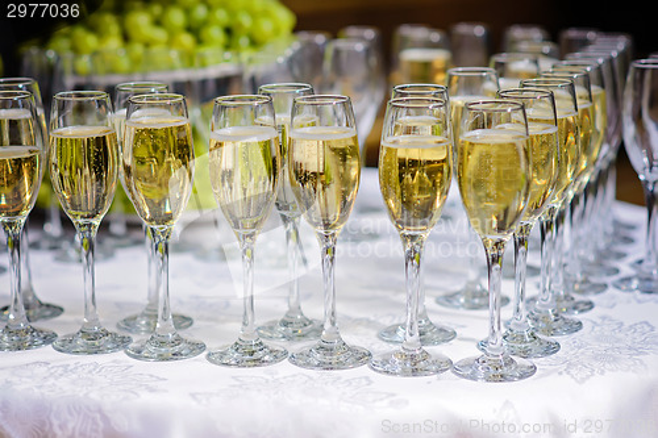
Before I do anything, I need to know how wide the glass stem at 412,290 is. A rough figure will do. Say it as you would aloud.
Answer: One centimetre.
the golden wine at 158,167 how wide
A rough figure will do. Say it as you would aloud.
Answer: Six centimetres.
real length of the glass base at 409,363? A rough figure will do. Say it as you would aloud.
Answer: Seven centimetres.
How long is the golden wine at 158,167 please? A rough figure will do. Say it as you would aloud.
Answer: Nine centimetres.
